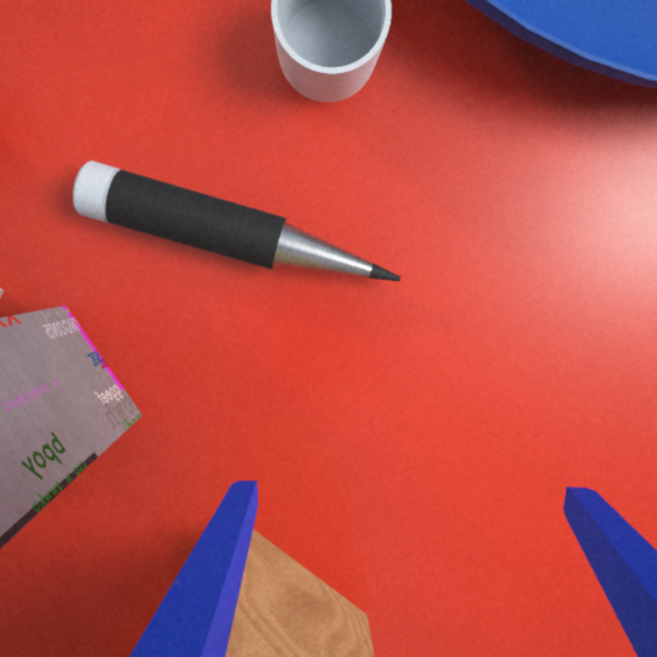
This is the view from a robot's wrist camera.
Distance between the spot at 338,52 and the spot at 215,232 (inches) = 2.7
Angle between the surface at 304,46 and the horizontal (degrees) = 0
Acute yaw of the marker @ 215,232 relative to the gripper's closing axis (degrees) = 16
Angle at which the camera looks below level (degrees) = 83
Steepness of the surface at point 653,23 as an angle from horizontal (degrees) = 19
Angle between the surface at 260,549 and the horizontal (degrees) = 90
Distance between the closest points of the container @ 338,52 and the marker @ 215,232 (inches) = 1.5
